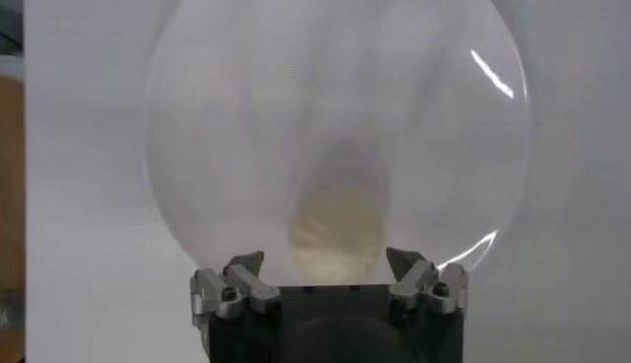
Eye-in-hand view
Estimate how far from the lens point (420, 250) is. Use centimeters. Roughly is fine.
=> 30 centimeters.
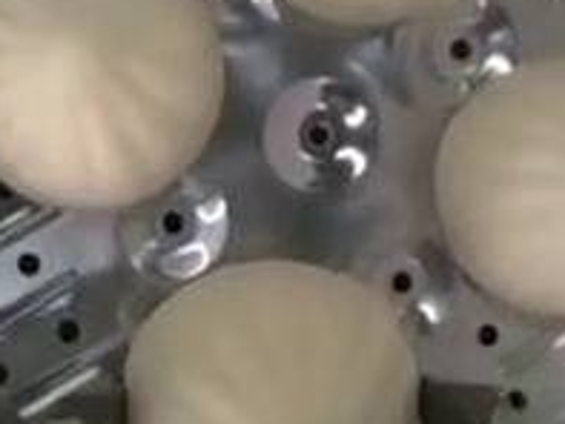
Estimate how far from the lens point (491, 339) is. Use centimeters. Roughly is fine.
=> 30 centimeters.
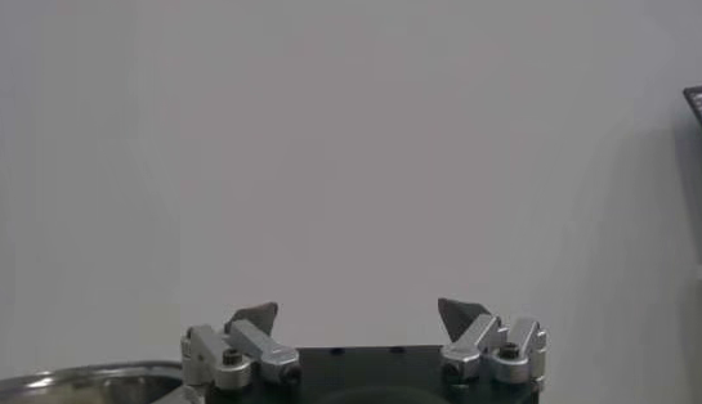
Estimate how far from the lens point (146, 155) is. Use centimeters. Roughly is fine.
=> 59 centimeters.
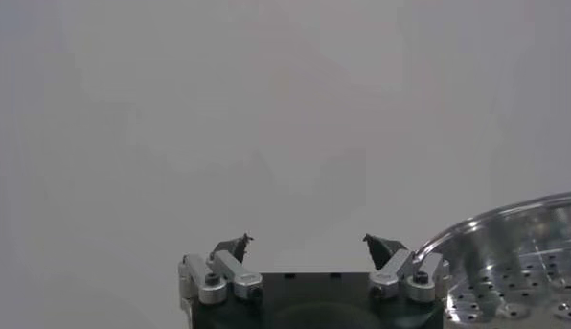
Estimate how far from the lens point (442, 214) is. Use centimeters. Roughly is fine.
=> 64 centimeters.
